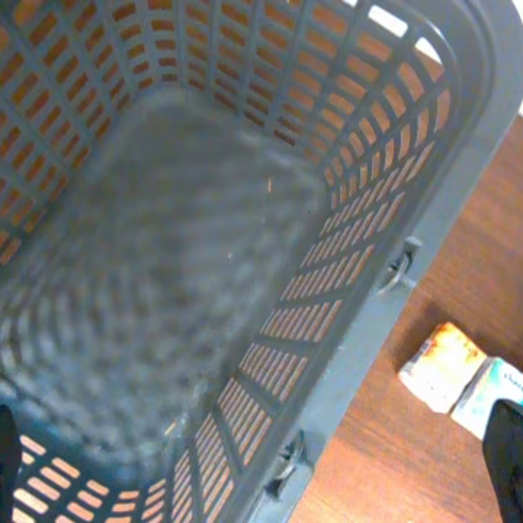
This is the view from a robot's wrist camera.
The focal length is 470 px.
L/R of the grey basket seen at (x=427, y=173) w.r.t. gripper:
Right
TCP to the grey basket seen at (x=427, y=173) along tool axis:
17.1 centimetres
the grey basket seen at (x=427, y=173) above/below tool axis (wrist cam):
Up by 0.6 centimetres
